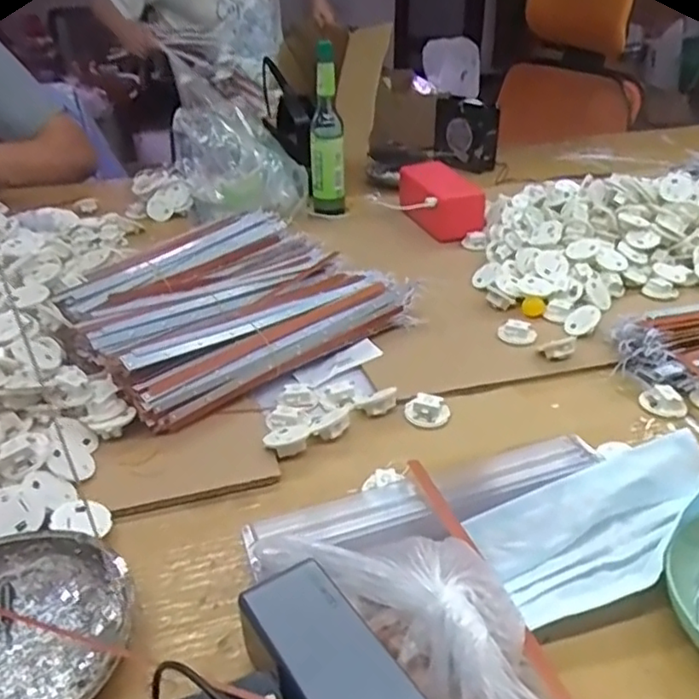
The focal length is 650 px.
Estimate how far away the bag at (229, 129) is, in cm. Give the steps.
Edge pixels: (199, 74), (199, 221)
True size ≈ 20.8 cm
Apparent size = 221 − 74 = 147 px
Depth = focal length × true size ÷ apparent size = 650 × 20.8 ÷ 147 = 92.0 cm
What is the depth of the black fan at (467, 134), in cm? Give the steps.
Edge pixels: (469, 99), (470, 172)
True size ≈ 13.4 cm
Apparent size = √((470 − 469)² + (172 − 99)²) = 73 px
Depth = focal length × true size ÷ apparent size = 650 × 13.4 ÷ 73 = 119.3 cm
